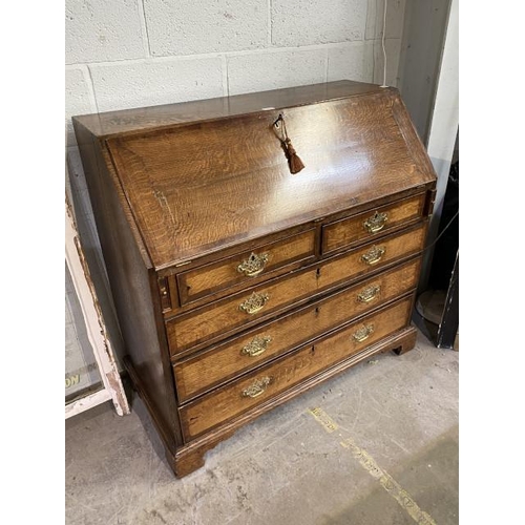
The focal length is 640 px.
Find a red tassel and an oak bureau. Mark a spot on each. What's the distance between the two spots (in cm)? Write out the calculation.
Red tassel: pixel (293, 158), depth ≈ 186.9 cm
Oak bureau: pixel (256, 245), depth ≈ 178.0 cm
Difference in the image plane ≈ 28.0 cm
Depth difference = 186.9 − 178.0 = 8.9 cm
Total distance = √(difference in the image plane² + depth difference²) = √(28.0² + 8.9²) = 29.4 cm
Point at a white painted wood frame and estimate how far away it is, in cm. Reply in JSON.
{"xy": [92, 327], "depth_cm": 211.2}
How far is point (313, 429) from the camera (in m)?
2.212
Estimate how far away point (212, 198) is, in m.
1.765
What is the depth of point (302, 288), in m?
1.979
